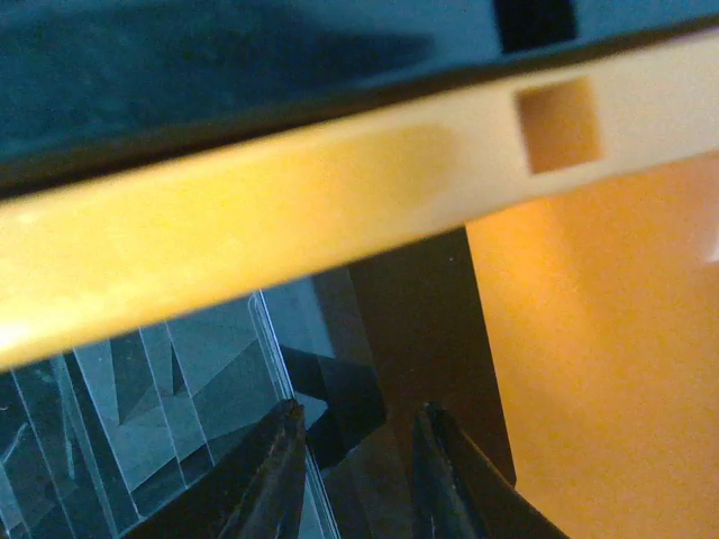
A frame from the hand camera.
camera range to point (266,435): 7.1 centimetres
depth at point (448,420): 7.8 centimetres
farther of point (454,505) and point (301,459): point (301,459)
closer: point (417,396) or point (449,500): point (449,500)
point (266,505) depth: 6.1 centimetres
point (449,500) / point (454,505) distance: 0.3 centimetres
